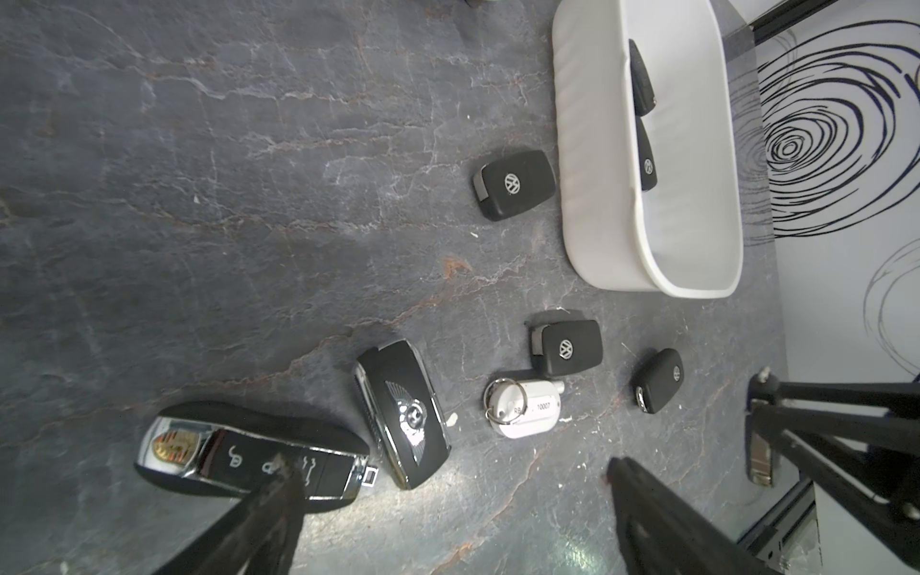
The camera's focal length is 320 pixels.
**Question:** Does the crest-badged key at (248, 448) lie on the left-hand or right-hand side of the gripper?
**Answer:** left

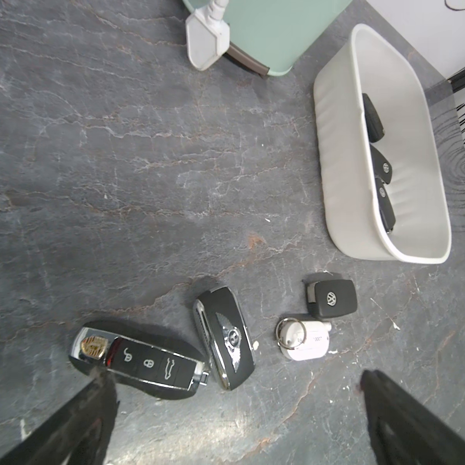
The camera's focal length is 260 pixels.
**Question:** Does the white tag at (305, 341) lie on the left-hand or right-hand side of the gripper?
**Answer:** right

